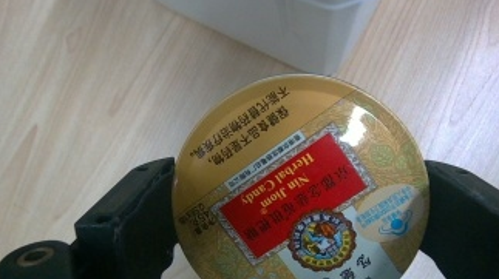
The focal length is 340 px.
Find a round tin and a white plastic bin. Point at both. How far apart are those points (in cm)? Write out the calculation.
Round tin: at (300, 191), depth ≈ 8.6 cm
White plastic bin: at (300, 22), depth ≈ 16.0 cm
Offset across the image ≈ 7.7 cm
Depth offset = 16.0 - 8.6 = 7.4 cm
Distance = √(offset across the image² + depth offset²) = √(7.7² + 7.4²) = 10.7 cm
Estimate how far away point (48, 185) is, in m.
0.260
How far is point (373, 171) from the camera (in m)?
0.085
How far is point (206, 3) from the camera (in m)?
0.202
